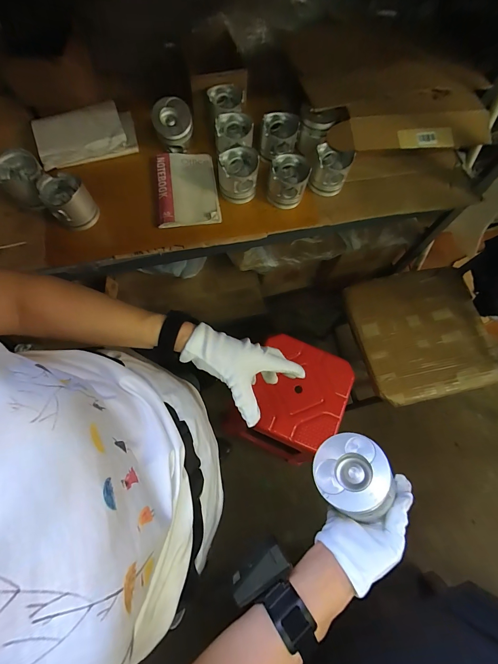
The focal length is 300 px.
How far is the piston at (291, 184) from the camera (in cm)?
71.1
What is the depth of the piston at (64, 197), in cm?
65.5
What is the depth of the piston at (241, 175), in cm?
70.3
